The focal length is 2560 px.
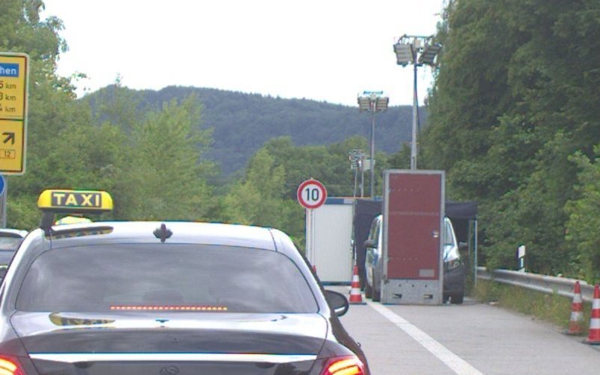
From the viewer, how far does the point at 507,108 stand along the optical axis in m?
70.4

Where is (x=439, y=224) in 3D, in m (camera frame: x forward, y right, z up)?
(51.15, 2.79, -0.73)

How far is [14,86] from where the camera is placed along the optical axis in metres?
61.5

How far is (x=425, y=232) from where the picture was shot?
168ft

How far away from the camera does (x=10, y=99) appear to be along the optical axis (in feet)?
201

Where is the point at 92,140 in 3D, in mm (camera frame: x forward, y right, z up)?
(71144, -5788, 1305)

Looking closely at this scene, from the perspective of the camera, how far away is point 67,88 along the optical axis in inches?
2952

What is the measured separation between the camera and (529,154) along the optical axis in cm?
6743

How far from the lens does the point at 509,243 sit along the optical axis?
5798 centimetres

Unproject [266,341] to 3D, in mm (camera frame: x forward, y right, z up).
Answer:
(10069, -131, -606)

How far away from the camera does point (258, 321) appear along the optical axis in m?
10.0

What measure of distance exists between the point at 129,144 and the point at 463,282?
23.4m

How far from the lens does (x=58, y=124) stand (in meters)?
74.6
